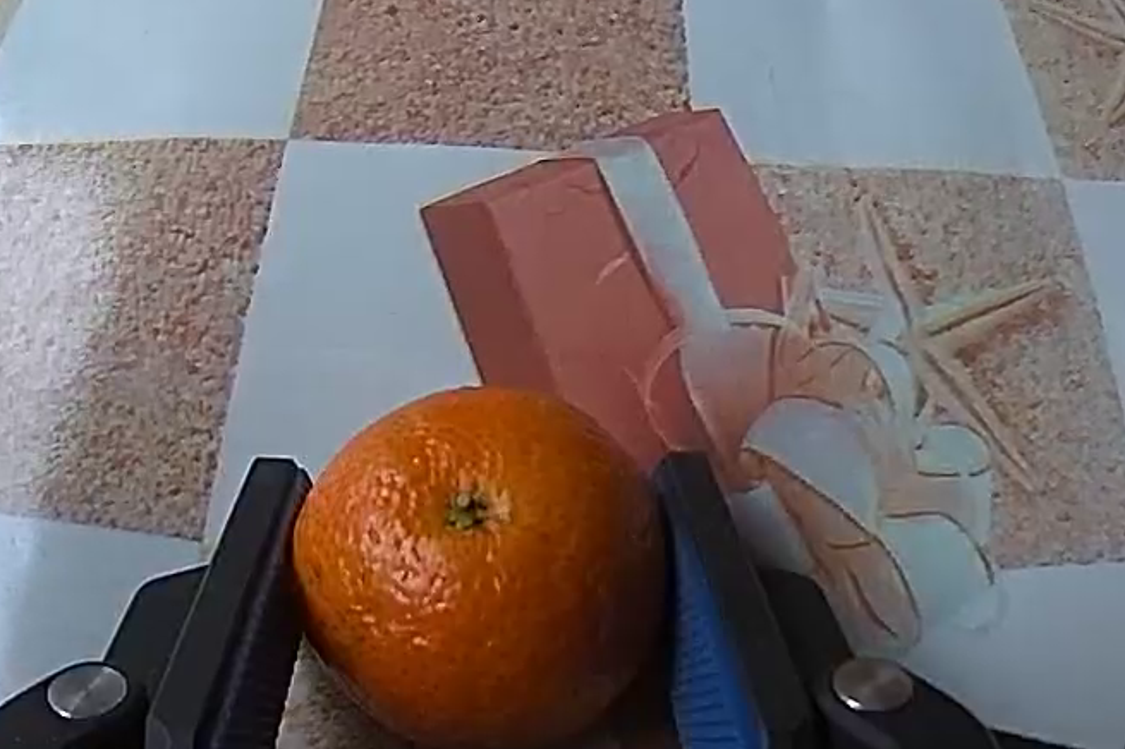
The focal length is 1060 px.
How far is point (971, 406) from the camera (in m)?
0.13
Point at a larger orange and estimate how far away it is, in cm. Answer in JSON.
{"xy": [476, 554], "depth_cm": 9.2}
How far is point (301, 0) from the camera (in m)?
0.18
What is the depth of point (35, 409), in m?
0.14
